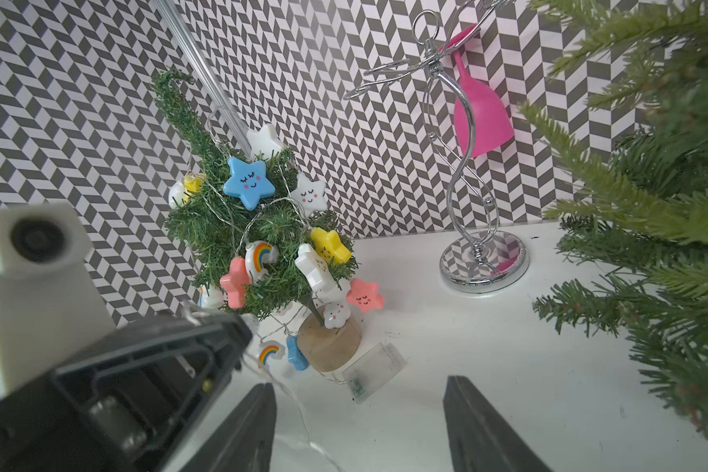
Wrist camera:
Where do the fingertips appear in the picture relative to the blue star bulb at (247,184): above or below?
In the picture, the fingertips are below the blue star bulb at (247,184).
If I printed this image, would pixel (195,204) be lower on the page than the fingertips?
No.
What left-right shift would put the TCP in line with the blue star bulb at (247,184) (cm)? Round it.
Should be 10 centimeters to the left.
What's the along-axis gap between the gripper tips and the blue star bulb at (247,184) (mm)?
Close to 251 millimeters.
